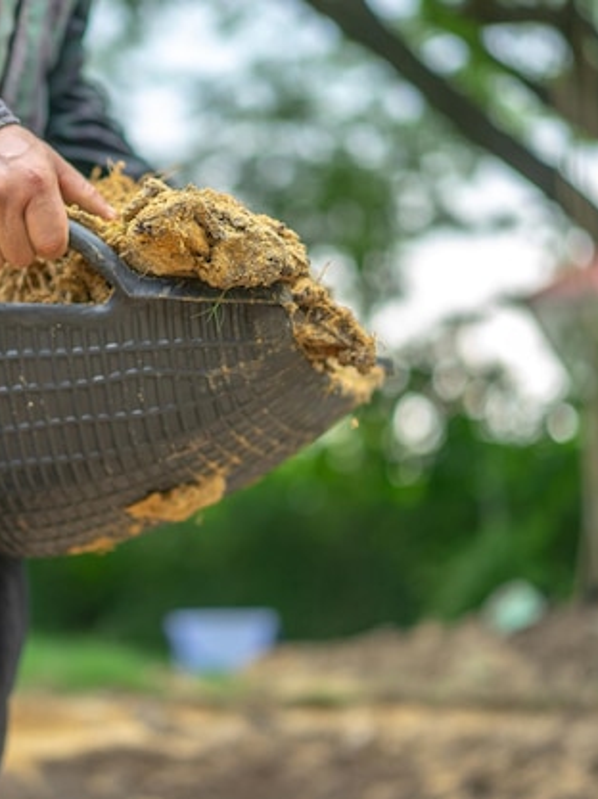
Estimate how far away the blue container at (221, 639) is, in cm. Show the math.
Endpoints: (164, 631), (279, 630)
Physical size ~ 36.5 cm
Size in pixels = sqrt((279 - 164)**2 + (631 - 630)**2) = 115 px
Focal length ~ 3100 px
Distance from the camera = focal length * physical size / size in pixels = 3100 * 36.5 / 115 = 983.9 cm
